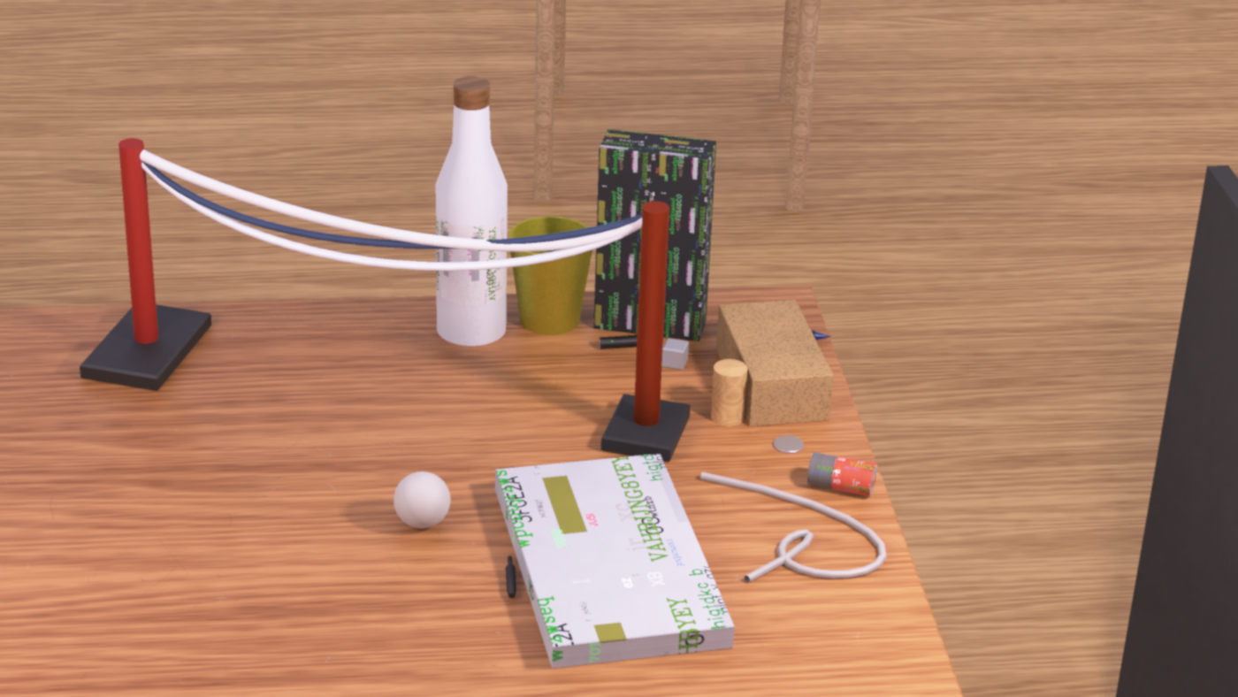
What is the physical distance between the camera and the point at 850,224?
11.829ft

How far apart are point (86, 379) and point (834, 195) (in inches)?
73.37

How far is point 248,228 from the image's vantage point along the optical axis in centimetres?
195.7

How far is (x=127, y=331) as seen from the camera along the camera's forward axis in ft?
6.715

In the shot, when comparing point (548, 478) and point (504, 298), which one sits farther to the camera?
point (504, 298)

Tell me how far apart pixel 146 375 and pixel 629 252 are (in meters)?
0.416

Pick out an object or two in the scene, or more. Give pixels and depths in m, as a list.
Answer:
- battery (842, 474): 1.883 m
- ball (422, 500): 1.810 m

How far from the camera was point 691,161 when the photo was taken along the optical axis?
6.580 ft

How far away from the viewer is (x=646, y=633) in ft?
5.577

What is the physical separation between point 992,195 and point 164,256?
1250 mm

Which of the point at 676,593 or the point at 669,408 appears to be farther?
the point at 669,408

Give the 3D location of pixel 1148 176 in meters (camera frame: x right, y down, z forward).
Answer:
(0.825, -0.268, 3.776)

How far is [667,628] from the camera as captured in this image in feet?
5.597

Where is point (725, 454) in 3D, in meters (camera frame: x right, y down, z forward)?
(0.085, 0.085, 1.939)

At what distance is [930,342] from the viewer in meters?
3.311

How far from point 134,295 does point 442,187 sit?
270 millimetres

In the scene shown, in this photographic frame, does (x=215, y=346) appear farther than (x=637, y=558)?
Yes

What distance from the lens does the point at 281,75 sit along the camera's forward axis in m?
3.999
